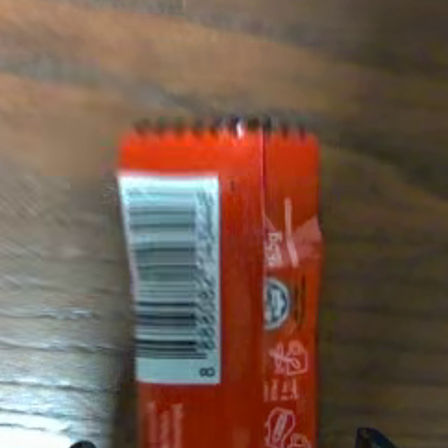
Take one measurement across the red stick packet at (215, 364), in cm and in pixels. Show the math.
Real span ≈ 3.0 cm
Edges: (136, 368), (315, 360)
Span in the image = √((315 - 136)² + (368 - 360)²) = 179 px
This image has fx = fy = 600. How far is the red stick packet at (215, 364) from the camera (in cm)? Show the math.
Depth = focal length × real span / span in the image = 600 × 3.0 / 179 = 10.1 cm
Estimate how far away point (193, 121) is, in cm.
10.3
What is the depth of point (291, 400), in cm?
10.0
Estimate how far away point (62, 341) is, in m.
0.105
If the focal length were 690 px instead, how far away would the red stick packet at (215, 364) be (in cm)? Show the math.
Depth = focal length × real span / span in the image = 690 × 3.0 / 179 = 11.6 cm
